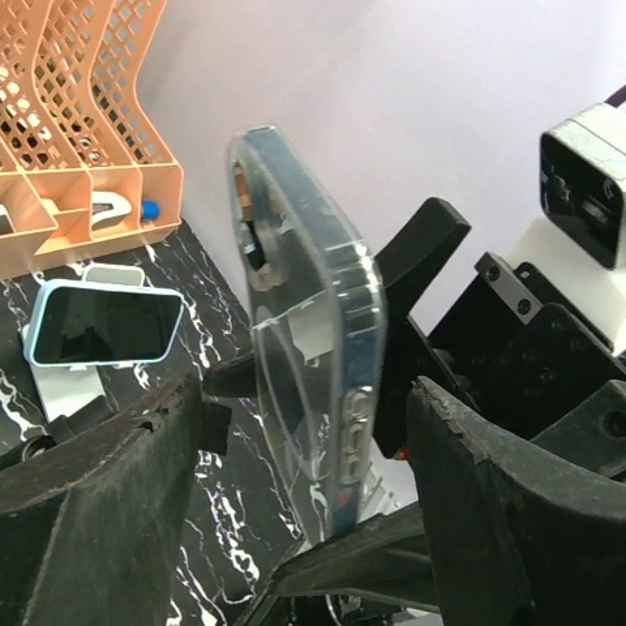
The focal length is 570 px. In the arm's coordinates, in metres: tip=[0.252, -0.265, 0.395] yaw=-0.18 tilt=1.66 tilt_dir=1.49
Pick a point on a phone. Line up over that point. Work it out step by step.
Phone: pixel (99, 322)
Where the gripper would land: (301, 385)
Gap right in the image ≈ 0.043 m, ignoring height (the point only appears left of the landing spot because of the viewpoint)
Gap up in the image ≈ 0.263 m
Image right, in the arm's axes = (cos(yaw), sin(yaw)) = (cos(-0.18), sin(-0.18)) = (0.984, -0.179)
Image up, in the arm's axes = (-sin(yaw), cos(yaw)) = (0.179, 0.984)
Move = gap right × image right + gap up × image up = 0.043 × (0.984, -0.179) + 0.263 × (0.179, 0.984) = (0.089, 0.251) m
Target = tip + move = (0.252, -0.265) + (0.089, 0.251) = (0.341, -0.014) m
Distance to move = √(0.089² + 0.251²) = 0.266 m
Lined up before moving (within 0.02 m)? 0.266 ≥ 0.02, so no
